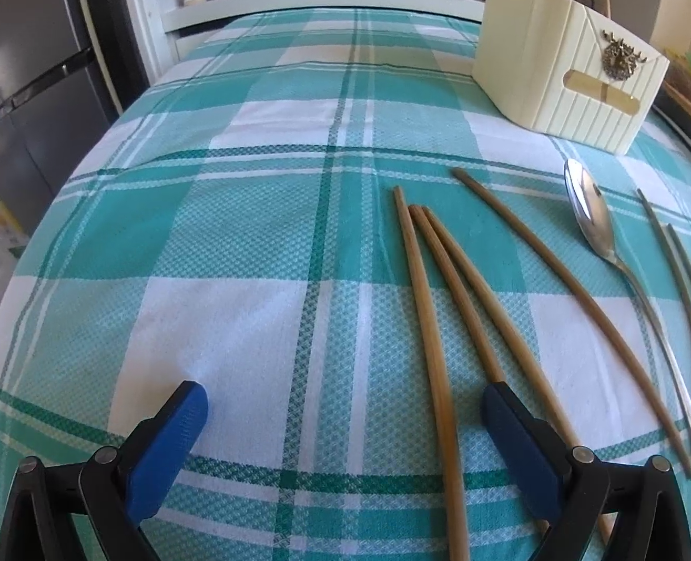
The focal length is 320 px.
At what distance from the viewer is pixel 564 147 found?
8.27 inches

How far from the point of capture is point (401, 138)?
19.7 centimetres

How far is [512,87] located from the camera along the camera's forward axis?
0.21 meters

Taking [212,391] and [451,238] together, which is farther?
[451,238]

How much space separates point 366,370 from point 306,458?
0.04 metres

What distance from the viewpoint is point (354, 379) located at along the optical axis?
0.11m

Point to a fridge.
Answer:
(20, 77)

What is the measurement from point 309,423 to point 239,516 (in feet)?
0.14

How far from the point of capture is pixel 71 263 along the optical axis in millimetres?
143

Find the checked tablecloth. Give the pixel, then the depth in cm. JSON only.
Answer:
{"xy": [241, 240], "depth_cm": 14.8}

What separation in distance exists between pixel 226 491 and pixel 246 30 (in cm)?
59.4

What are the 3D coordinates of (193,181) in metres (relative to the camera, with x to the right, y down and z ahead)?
(-0.092, -0.061, 0.175)

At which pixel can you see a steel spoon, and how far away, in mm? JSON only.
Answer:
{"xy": [609, 251], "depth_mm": 144}

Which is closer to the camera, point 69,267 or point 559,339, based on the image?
point 559,339

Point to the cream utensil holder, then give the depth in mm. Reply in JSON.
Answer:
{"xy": [567, 72], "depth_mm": 165}

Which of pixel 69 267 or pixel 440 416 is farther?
pixel 69 267

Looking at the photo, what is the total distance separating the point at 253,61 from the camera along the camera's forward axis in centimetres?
29.7

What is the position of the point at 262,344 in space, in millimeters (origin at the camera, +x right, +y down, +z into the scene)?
(-32, 24, 120)

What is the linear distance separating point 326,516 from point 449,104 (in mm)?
282

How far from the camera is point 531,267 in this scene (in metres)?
0.14

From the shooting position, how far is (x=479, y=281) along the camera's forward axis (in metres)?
0.13
